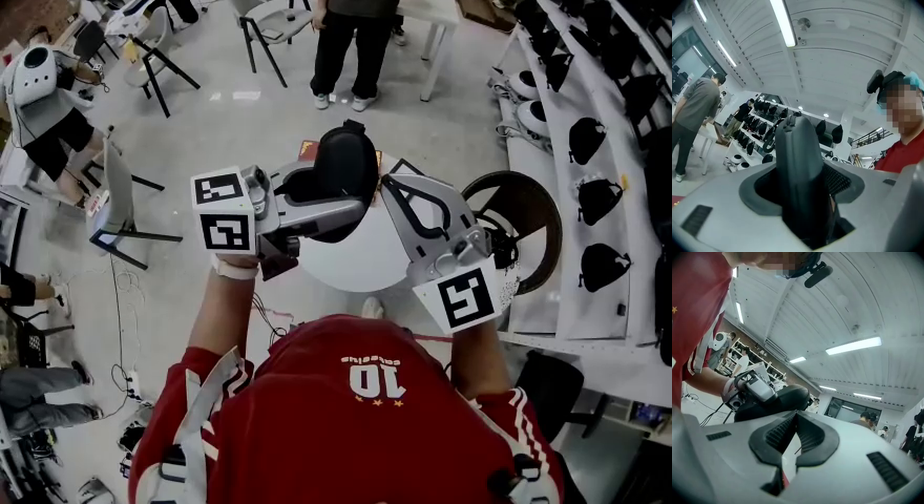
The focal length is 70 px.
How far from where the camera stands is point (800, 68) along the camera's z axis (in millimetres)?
1565

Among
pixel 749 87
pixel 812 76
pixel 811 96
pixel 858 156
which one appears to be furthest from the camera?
pixel 858 156

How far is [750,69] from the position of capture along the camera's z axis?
6.918ft

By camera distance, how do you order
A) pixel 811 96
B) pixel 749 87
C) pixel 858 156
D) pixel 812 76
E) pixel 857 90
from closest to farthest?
1. pixel 857 90
2. pixel 812 76
3. pixel 811 96
4. pixel 749 87
5. pixel 858 156

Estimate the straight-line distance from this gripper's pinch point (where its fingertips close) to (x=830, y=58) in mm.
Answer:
1751

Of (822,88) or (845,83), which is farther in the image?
(822,88)

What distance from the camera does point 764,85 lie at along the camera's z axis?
294.6 centimetres

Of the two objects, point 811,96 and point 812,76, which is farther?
point 811,96

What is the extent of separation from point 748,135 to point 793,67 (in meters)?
1.804

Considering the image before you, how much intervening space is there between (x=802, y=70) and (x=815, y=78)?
39.5cm

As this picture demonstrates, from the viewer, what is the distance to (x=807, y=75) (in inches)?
65.78

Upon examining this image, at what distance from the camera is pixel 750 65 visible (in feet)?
6.593

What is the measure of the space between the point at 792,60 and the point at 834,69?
925 millimetres

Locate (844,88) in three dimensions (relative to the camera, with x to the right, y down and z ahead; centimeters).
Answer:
(109.3, -90.5, 147.5)

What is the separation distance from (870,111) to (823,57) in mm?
1639

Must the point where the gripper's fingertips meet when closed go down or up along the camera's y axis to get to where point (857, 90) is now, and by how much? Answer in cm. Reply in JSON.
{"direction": "up", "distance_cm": 87.5}

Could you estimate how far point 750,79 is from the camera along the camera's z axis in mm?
2889

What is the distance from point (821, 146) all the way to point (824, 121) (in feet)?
1.233

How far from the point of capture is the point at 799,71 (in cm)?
165.5

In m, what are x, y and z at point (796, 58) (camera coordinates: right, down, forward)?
(-0.057, -1.550, 1.344)

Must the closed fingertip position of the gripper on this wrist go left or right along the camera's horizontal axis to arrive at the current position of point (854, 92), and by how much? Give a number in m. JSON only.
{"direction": "right", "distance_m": 1.336}

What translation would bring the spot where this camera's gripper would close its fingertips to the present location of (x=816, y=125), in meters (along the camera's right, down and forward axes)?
(0.363, -0.057, 1.414)

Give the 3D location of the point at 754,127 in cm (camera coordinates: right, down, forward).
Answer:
(-86.1, 3.5, 135.8)

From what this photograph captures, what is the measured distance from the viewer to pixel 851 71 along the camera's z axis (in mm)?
1058

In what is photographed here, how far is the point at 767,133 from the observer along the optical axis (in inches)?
46.49

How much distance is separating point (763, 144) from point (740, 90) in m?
4.189

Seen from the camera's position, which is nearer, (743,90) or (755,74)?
(755,74)
